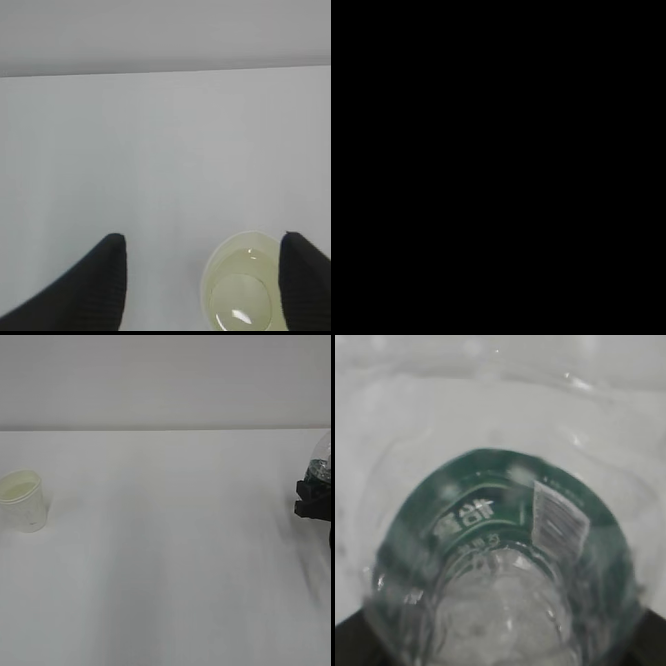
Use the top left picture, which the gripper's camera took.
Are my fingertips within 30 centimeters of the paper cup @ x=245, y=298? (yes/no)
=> Yes
